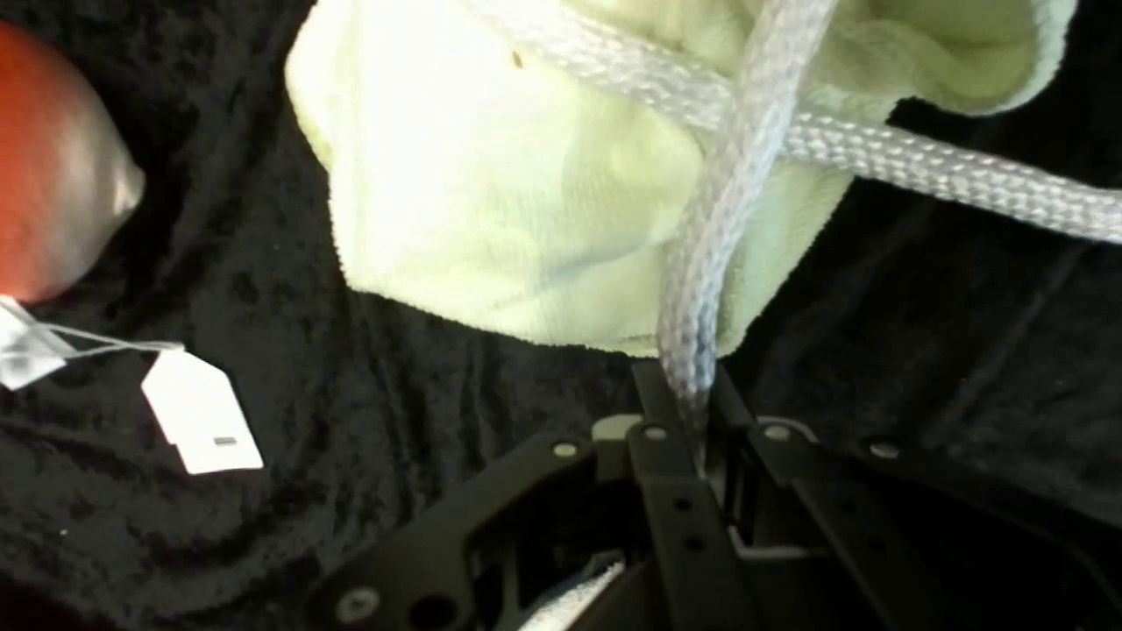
**Please tell me how long the white label seen at (188, 391) is. (in cm) A rough figure will do. Return JSON.**
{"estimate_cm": 5}

**If you measured from the camera, would the white label seen at (188, 391) or the pale green cloth be closer? Return JSON.**
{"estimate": "pale green cloth"}

